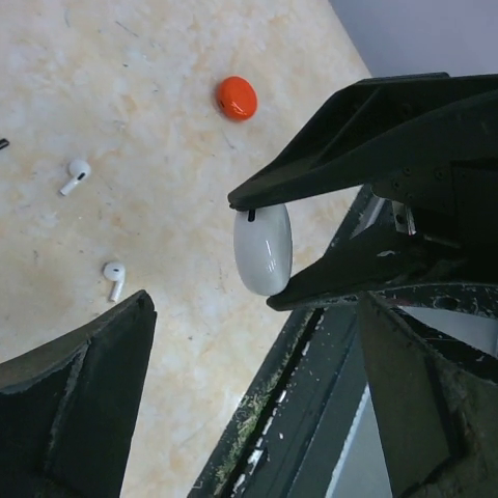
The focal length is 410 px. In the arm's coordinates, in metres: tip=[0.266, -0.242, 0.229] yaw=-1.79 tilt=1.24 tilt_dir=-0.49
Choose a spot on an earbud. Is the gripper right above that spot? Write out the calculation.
Earbud: at (79, 168)
Spot straight below the gripper: (91, 334)
Error right in the picture: about -0.028 m
Error up in the picture: about 0.128 m
Picture right, in the arm's axes = (cos(yaw), sin(yaw)) = (cos(-1.79), sin(-1.79)) = (-0.217, -0.976)
Picture up, in the arm's axes = (-sin(yaw), cos(yaw)) = (0.976, -0.217)
Move = error right * picture right + error up * picture up = -0.028 * (-0.217, -0.976) + 0.128 * (0.976, -0.217) = (0.131, 0.000) m
Target = tip + move = (0.266, -0.242) + (0.131, 0.000) = (0.397, -0.242) m
Distance to move = sqrt(0.131^2 + 0.000^2) = 0.131 m
Lined up (within 0.02 m)? 0.131 >= 0.02, so no
